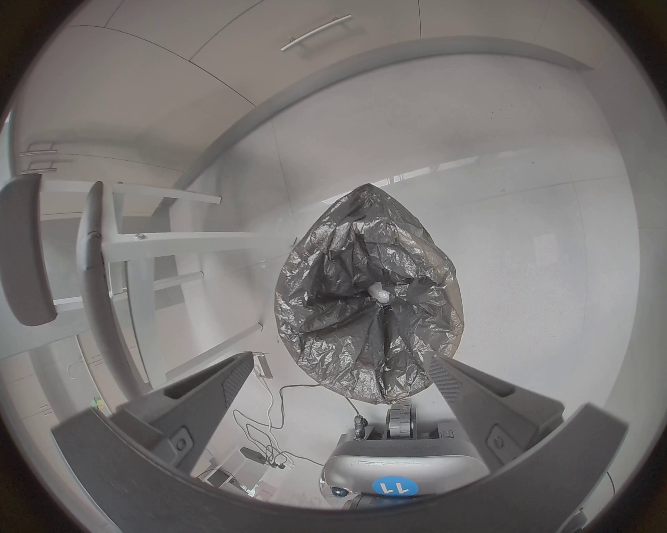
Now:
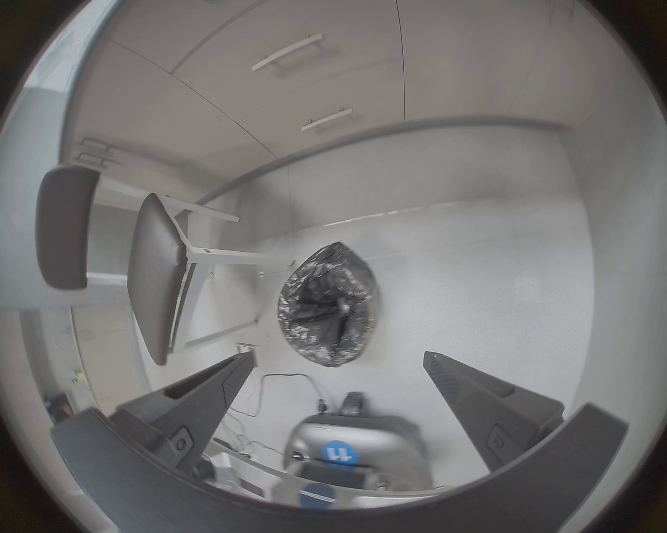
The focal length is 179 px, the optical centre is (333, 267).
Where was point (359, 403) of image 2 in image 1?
[410, 417]
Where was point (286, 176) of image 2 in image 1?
[272, 133]
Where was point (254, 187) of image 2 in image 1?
[234, 157]
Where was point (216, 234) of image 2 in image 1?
[199, 224]
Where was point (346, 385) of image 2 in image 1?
hidden
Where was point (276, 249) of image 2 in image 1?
[270, 227]
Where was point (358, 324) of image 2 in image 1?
[428, 331]
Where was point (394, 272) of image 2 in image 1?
[442, 235]
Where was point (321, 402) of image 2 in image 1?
[359, 418]
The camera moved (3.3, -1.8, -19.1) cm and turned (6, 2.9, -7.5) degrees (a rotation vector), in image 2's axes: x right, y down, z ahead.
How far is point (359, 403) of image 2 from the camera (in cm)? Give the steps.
In image 1: (410, 417)
Lens distortion: too large to triangulate
Estimated depth ~ 50.4 cm
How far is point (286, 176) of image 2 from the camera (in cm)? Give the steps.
In image 1: (272, 133)
Lens distortion: too large to triangulate
Estimated depth ~ 70.9 cm
